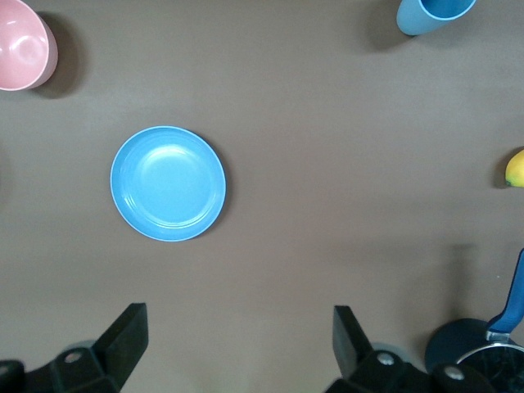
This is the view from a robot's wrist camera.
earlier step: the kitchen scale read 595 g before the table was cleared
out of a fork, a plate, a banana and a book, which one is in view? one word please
plate
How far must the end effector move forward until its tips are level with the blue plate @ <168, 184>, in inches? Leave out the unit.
15.8
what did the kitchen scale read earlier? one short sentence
the scale read 595 g.
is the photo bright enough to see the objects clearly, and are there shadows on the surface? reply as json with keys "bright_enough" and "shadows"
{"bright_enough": true, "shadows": true}
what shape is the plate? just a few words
round and flat
